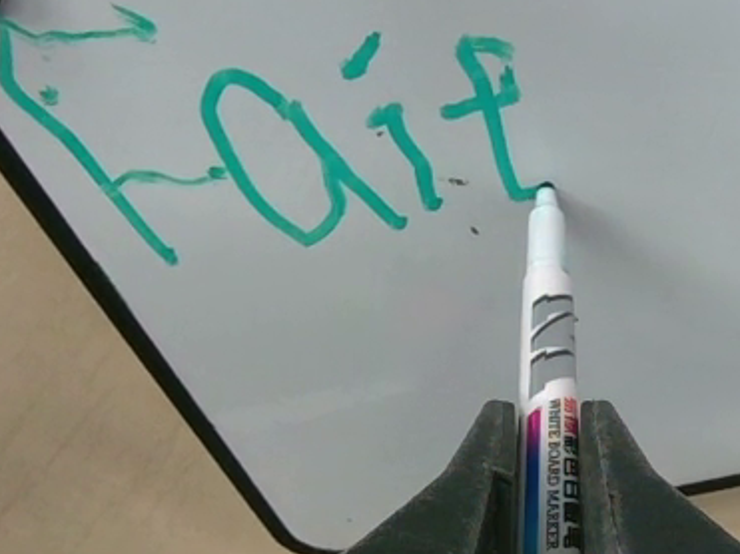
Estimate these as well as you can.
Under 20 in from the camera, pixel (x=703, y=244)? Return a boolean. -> true
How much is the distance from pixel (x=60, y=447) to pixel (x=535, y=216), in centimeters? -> 23.8 cm
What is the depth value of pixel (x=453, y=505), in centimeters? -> 9.6 cm
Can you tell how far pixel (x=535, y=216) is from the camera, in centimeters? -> 18.6 cm
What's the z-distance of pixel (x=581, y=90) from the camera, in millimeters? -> 179 mm
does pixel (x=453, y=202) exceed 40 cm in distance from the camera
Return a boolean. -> false
